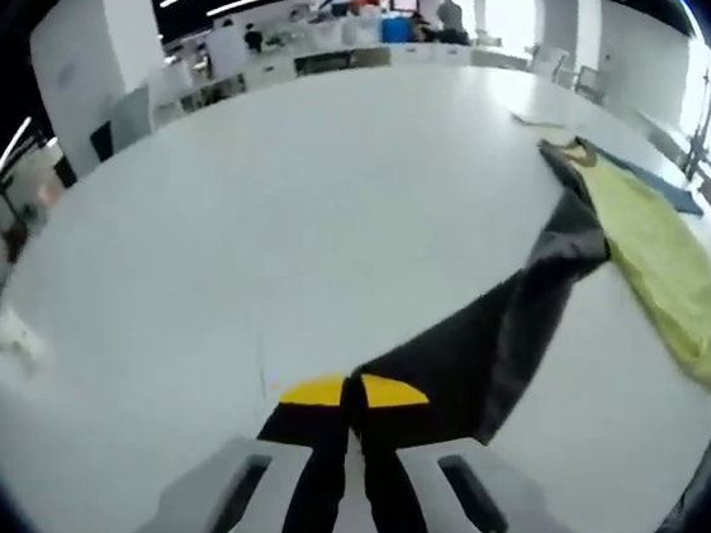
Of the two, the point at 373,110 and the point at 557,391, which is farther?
the point at 373,110

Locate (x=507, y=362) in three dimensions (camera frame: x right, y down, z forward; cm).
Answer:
(8.7, 5.5, 13.0)

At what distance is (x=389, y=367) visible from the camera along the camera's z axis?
14.0 cm

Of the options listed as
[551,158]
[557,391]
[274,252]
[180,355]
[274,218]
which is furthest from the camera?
[551,158]

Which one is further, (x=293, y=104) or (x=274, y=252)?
(x=293, y=104)

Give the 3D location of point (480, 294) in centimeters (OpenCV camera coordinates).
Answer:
(8.6, 1.9, 17.0)

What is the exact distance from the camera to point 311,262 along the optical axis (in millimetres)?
203

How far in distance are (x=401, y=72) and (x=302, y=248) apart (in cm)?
73.7

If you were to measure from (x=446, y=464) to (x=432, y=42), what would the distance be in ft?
8.872

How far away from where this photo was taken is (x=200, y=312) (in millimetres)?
183

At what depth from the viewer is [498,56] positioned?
6.072 feet

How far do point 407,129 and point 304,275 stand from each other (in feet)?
0.902

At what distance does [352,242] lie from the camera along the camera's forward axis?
0.212m

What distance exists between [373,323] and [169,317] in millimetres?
167

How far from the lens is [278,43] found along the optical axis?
144.03 inches

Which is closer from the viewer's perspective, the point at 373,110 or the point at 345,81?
the point at 373,110

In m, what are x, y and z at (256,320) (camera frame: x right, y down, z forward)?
(-0.068, 0.038, 0.175)

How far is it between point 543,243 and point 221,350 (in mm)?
259

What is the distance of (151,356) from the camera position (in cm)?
15.9

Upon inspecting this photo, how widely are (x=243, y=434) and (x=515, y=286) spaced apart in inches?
7.70

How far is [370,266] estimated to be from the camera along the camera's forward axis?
7.68 inches

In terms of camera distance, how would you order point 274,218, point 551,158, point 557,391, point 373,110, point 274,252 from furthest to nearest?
point 373,110 → point 551,158 → point 274,218 → point 274,252 → point 557,391

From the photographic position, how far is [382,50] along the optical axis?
1775 millimetres
